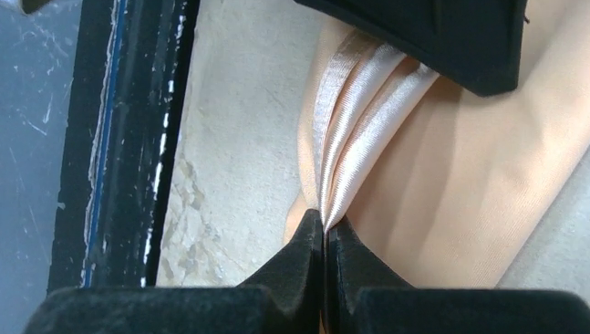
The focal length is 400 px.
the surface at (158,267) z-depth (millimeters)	256
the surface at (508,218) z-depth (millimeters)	130
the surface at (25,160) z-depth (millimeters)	353
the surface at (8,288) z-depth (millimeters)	371
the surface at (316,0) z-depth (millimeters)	100
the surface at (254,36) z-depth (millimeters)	210
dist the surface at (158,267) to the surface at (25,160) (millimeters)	184
